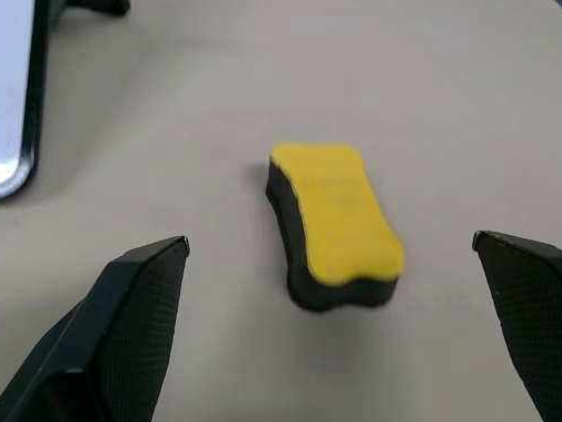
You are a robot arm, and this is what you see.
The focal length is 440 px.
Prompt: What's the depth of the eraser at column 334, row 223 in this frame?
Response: 5.8 inches.

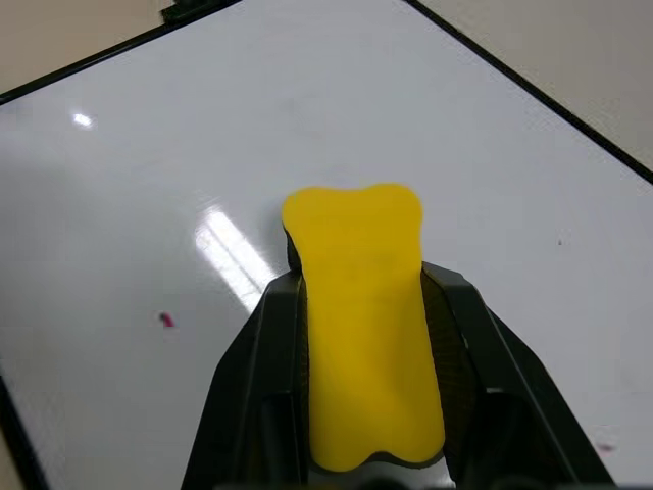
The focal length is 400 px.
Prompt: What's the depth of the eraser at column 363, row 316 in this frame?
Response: 3.5 inches.

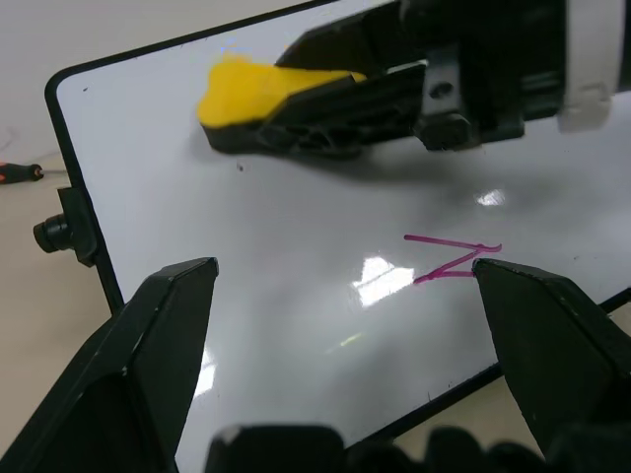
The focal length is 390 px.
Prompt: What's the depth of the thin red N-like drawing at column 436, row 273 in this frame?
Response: 5.8 inches.

